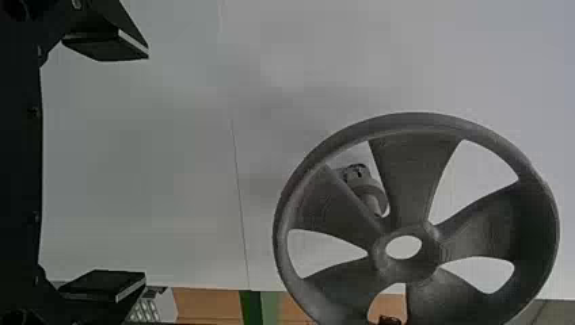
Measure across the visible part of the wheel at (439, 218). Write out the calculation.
Physical size ≈ 27.0 cm
Opposite edges: (275, 218), (558, 218)
Size in the image = 558 − 275 = 283 px
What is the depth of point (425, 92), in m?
0.415
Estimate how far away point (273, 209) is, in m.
0.523
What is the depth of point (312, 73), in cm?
41.0
